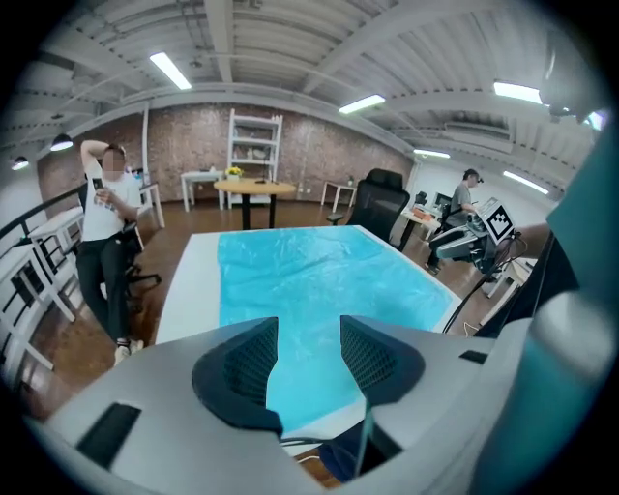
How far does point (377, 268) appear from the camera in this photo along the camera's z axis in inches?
17.97

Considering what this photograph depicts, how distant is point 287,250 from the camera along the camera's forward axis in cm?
47.0

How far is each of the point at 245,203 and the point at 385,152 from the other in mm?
5210

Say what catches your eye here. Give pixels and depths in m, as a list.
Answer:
- bag (318, 275): 0.392 m

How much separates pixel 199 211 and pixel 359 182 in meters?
3.00

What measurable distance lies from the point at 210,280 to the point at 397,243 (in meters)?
1.15

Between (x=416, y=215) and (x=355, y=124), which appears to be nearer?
(x=416, y=215)

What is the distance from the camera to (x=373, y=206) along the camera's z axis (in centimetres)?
132.3

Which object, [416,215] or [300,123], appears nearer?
[416,215]

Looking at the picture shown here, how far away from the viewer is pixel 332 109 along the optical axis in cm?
292.6

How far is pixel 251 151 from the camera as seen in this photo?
262.3cm

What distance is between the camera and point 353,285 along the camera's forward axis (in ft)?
1.22

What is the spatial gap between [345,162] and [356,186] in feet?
2.80

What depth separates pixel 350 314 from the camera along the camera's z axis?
290 millimetres

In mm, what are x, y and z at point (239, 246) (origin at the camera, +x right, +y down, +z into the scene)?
(-217, 7, 450)

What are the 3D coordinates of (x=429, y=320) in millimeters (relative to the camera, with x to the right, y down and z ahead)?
(315, 196, 281)

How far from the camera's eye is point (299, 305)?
294mm

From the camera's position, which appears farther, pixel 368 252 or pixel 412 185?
pixel 412 185
